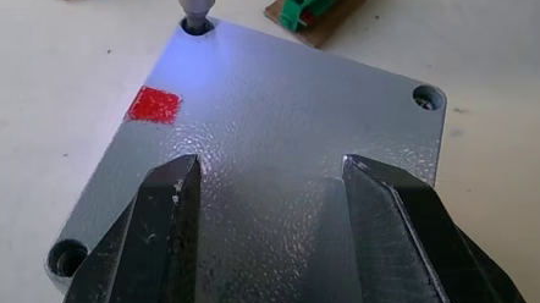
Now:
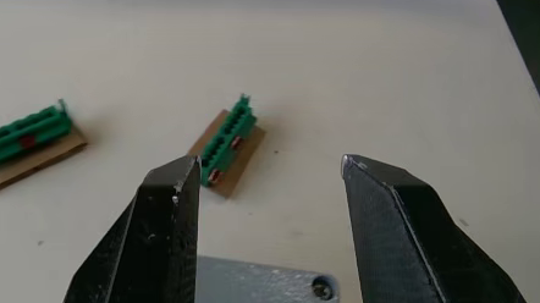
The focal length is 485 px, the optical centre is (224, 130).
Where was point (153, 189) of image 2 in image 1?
on the gripper
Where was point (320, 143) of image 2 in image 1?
[429, 17]
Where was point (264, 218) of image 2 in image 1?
hidden
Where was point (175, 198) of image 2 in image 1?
on the gripper
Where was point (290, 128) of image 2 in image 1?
out of view
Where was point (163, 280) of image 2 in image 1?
on the gripper
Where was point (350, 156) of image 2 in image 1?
on the gripper
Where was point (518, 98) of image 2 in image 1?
out of view
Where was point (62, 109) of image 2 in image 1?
out of view
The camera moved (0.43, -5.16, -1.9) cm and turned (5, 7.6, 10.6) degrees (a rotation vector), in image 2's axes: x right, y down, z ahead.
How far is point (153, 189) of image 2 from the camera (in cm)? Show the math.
In image 1: it moves with the camera, so can't triangulate
Depth: about 7.7 cm
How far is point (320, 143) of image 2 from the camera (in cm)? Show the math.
In image 1: (429, 17)
Lens distortion: small
Corrected for the turn = (429, 17) rotated by (-5, -7.6, -10.6) degrees = (335, 37)
Disparity in y = 37 - 143 = -106 px
Pixels from centre = 37 - 130 = -93 px
Depth = (focal length * move down - pixels from centre * move ahead) / disparity = (485 * (-5.16) - (-93) * (-1.9)) / (-106) = (-2502.6 - 176.7) / (-106) = -2679.3 / (-106) = 25.3 cm
